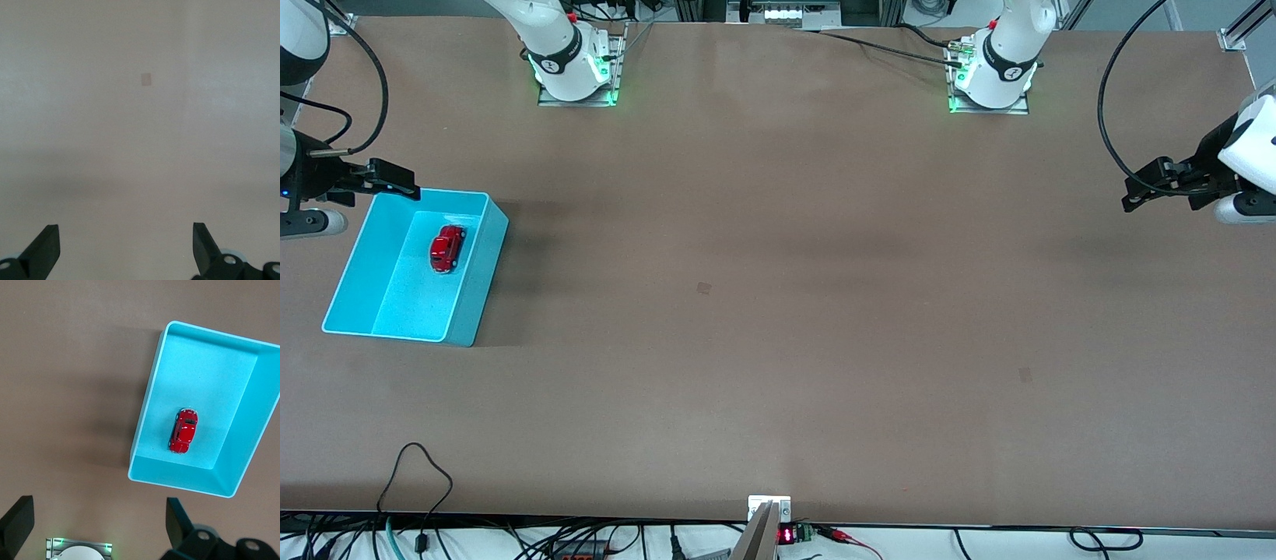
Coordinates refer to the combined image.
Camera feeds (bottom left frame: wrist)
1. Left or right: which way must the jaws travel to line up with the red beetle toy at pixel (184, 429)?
I'd say right.
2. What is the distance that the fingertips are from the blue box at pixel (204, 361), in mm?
434 millimeters.
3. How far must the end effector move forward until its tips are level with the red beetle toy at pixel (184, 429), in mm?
343 millimeters from the fingertips.
